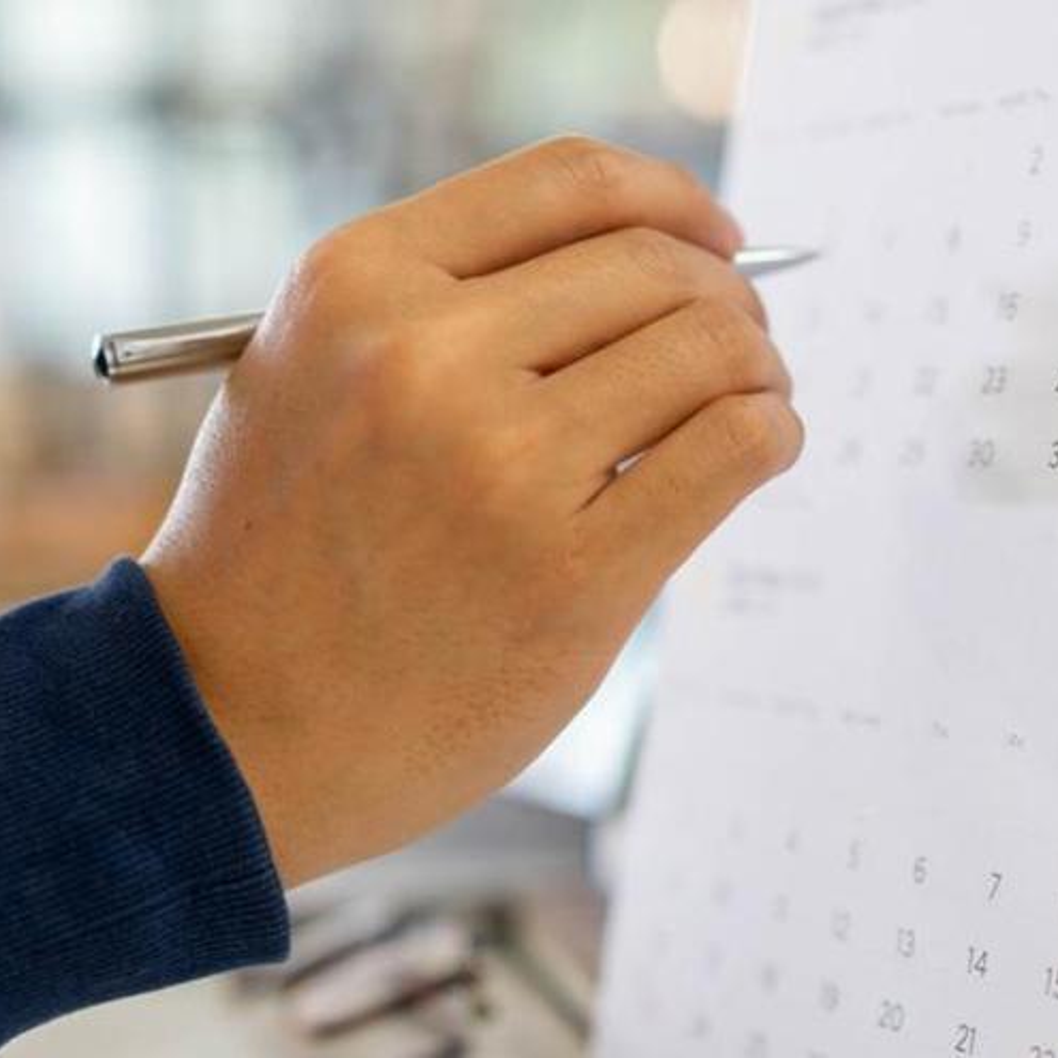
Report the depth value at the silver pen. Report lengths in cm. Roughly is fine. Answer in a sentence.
It's about 54 centimetres away.
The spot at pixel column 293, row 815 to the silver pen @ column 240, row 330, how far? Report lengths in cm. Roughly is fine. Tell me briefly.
Roughly 9 centimetres.
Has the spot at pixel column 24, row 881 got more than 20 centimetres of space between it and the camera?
yes
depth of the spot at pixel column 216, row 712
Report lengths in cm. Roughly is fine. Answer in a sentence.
It's 51 centimetres away.
